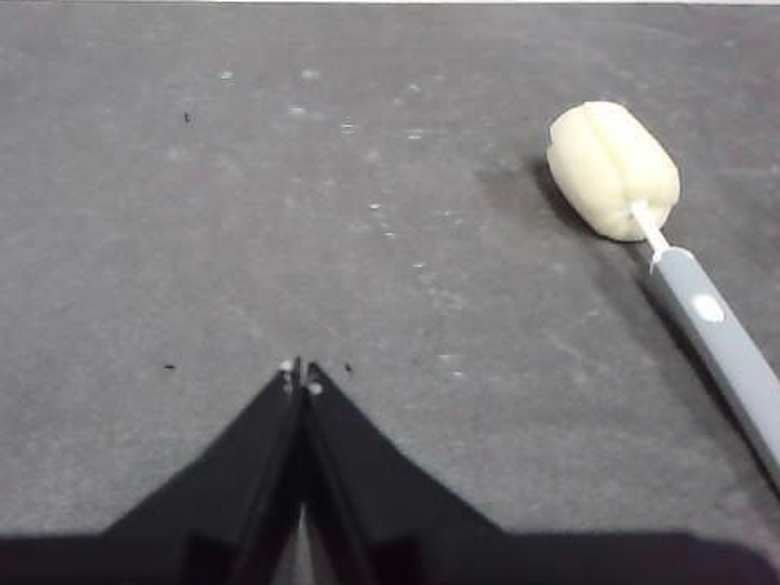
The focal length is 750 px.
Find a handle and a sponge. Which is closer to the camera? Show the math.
Handle: at (775, 425), depth ≈ 27.3 cm
Sponge: at (609, 164), depth ≈ 38.8 cm
Depths: 27.3 < 38.8
Answer: handle
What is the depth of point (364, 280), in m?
0.359
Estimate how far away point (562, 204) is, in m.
0.430
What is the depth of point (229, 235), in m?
0.387
